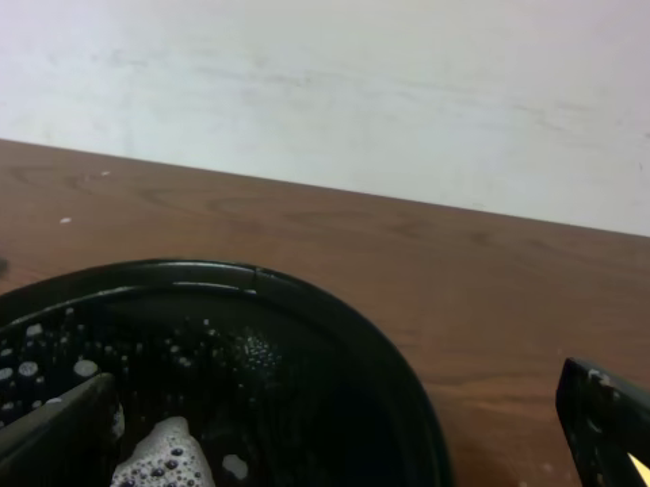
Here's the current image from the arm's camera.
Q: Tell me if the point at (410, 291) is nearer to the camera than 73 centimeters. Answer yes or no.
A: Yes.
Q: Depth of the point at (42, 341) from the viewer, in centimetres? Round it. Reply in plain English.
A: Approximately 32 centimeters.
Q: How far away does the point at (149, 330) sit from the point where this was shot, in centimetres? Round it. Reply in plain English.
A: 34 centimeters or so.
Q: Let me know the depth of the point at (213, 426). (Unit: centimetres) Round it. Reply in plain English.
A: About 27 centimeters.
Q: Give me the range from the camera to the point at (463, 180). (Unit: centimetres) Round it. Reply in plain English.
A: Approximately 59 centimeters.
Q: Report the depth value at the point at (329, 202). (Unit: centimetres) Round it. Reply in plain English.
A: The camera is 59 centimeters from the point at (329, 202).
